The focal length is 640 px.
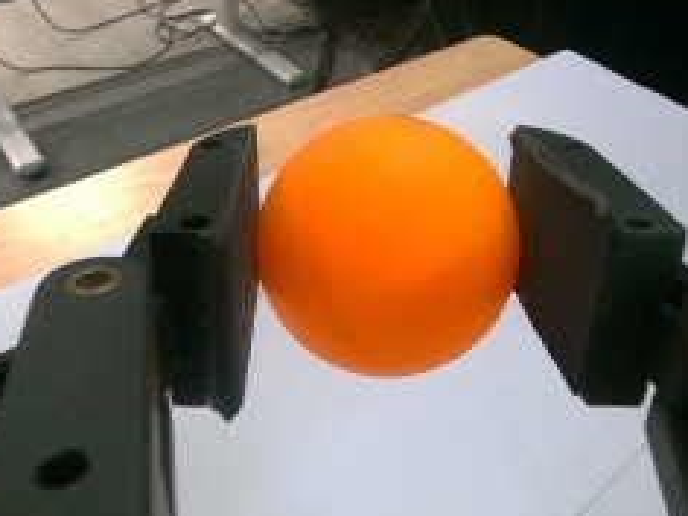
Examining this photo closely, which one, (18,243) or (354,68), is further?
(354,68)

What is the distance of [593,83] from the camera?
2.029 feet

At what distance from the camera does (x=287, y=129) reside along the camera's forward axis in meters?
0.560

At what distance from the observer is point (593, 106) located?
0.585 meters

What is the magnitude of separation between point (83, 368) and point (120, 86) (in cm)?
195.8

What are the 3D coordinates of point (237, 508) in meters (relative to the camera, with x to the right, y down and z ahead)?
(-0.049, 0.114, 0.292)

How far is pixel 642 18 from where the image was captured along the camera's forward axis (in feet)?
4.325

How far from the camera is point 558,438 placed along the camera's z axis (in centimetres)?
33.2

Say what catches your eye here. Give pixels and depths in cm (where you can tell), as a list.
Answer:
- ball (389,243): 9.6 cm
- wooden strip (164,190)
- white tabletop (427,464): 31.5 cm

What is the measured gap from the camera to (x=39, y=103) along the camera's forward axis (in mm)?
1740

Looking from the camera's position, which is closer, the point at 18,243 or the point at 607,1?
the point at 18,243

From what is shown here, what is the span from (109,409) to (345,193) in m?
0.051

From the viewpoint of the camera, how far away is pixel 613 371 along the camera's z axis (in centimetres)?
8.9

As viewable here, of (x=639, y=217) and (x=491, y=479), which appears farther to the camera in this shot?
(x=491, y=479)

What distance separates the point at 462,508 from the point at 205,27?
210.4 cm

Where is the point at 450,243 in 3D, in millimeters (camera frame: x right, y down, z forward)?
(16, -2, 97)

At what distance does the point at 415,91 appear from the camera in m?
0.622

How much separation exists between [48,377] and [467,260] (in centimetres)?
6.2
